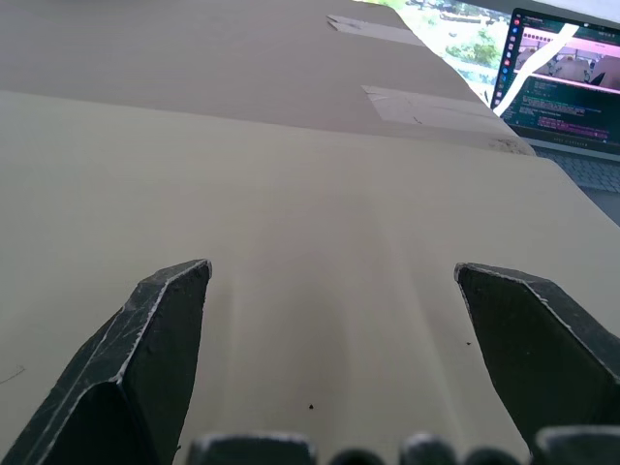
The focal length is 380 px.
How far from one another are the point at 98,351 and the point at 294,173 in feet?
0.422

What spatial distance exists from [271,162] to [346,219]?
1.88 inches

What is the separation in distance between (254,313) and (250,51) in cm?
22.7

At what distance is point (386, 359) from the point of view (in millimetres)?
117

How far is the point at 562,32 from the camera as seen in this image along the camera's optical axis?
62.8 centimetres

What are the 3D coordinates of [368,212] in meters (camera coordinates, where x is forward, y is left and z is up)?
(0.169, -0.025, 0.009)

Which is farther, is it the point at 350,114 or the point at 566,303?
the point at 350,114

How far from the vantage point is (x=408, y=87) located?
0.299 meters

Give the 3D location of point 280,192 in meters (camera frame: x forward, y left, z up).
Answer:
(0.166, 0.014, 0.018)

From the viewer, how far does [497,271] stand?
0.088 meters

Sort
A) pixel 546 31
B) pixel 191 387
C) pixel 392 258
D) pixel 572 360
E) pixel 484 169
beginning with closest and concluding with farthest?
pixel 572 360 → pixel 191 387 → pixel 392 258 → pixel 484 169 → pixel 546 31

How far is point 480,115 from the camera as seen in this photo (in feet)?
0.951

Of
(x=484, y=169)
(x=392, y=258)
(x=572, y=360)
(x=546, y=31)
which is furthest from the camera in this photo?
(x=546, y=31)

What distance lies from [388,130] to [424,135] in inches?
1.00

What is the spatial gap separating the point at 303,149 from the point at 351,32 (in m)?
0.239

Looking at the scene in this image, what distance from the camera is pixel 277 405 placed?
0.327 ft

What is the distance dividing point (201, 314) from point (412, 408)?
0.065 metres

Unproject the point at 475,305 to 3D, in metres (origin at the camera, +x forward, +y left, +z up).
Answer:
(0.097, -0.042, -0.018)

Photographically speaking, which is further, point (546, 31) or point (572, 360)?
point (546, 31)

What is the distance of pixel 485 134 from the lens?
0.872ft

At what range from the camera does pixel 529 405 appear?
0.241 ft

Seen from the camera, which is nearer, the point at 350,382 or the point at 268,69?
the point at 350,382

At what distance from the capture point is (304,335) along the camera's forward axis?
117 mm
